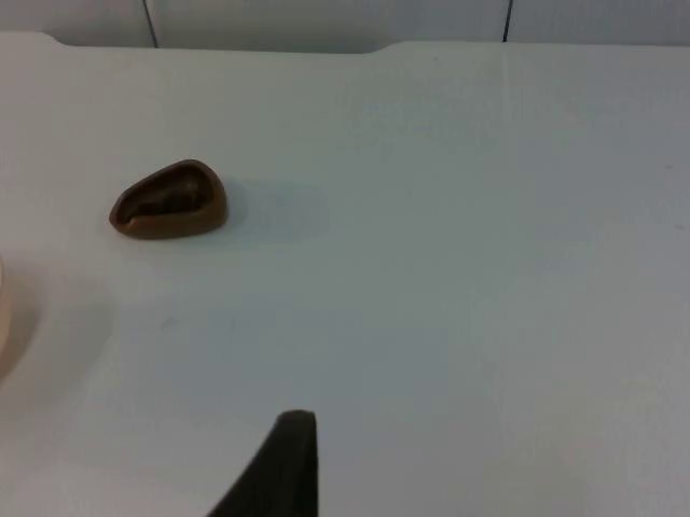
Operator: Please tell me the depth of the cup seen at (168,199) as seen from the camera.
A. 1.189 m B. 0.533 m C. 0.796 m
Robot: B.
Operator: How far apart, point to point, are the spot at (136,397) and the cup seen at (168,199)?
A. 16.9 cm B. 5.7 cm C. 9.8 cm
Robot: A.
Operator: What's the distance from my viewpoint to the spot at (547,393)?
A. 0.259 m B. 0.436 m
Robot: B.
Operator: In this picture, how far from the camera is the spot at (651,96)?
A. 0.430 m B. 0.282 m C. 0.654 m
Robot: C.
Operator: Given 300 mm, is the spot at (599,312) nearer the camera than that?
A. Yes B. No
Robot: B.
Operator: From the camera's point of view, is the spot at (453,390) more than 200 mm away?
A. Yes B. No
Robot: A.
